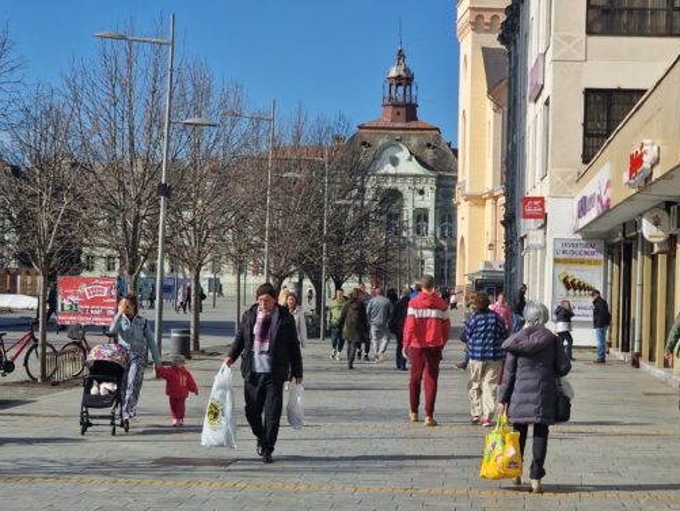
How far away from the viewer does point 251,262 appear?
161 feet

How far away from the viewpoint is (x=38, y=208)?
24.0 m

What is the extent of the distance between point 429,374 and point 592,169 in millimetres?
17675

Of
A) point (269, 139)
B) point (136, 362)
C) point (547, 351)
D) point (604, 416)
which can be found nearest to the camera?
point (547, 351)

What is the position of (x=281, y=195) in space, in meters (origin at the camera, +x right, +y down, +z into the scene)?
(-2.05, -2.12, 50.19)

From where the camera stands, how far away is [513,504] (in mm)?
10928

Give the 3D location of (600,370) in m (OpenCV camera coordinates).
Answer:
(5.63, 2.48, 30.93)

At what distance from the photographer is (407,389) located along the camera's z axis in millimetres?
23879

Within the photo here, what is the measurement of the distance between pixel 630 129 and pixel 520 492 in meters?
14.7

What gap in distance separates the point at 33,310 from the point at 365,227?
747 inches

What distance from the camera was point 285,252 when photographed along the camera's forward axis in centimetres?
4879

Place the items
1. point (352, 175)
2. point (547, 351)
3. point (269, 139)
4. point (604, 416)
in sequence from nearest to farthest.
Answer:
1. point (547, 351)
2. point (604, 416)
3. point (269, 139)
4. point (352, 175)

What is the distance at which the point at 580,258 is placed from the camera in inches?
1573

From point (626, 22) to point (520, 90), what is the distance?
56.1 ft

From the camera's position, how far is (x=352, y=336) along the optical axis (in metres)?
30.3

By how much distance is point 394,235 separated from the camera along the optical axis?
67860 millimetres

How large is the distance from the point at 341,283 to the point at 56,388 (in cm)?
3683

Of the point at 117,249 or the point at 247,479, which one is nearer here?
the point at 247,479

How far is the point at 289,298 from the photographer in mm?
22928

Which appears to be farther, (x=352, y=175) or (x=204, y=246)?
(x=352, y=175)

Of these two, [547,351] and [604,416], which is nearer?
[547,351]

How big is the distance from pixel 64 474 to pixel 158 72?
18905 mm

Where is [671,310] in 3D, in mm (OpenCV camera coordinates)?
(6426, 1067, 27820)
